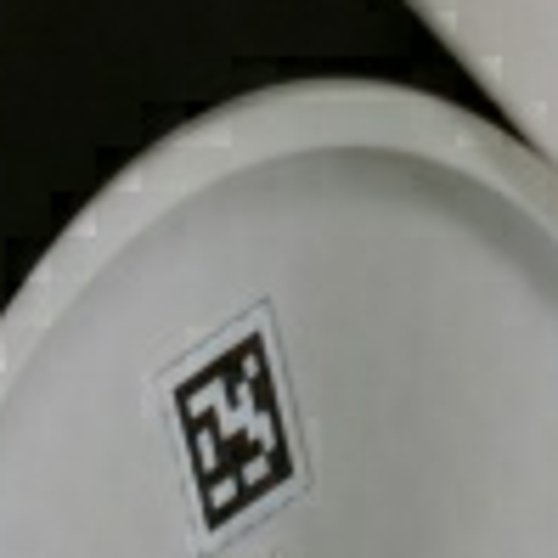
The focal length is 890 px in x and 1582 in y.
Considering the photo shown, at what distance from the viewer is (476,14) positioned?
16.3cm

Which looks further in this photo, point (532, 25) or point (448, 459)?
point (448, 459)

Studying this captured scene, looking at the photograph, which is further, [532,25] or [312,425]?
[312,425]

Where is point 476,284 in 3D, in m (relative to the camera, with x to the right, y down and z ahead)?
(0.043, 0.001, 0.192)

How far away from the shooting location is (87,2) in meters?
0.188

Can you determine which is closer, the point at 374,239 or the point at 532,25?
the point at 532,25

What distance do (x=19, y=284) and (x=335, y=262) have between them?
66mm

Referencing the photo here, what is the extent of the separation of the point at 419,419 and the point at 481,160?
0.120 feet

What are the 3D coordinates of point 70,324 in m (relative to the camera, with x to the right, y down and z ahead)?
(-0.043, 0.005, 0.189)

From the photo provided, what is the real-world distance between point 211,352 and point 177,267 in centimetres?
1.2

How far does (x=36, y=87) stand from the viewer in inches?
7.47

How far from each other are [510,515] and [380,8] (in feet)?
0.232

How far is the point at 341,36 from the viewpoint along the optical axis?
0.190m

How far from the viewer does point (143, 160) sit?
0.585ft

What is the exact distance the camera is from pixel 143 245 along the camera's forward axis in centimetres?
18.7

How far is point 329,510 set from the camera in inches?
7.74

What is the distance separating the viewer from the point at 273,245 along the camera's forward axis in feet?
0.623

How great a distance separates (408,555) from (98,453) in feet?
0.226

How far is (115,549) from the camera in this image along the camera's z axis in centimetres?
19.6

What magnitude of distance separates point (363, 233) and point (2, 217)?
0.075 meters

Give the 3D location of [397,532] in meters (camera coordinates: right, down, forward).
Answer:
(0.027, 0.032, 0.198)
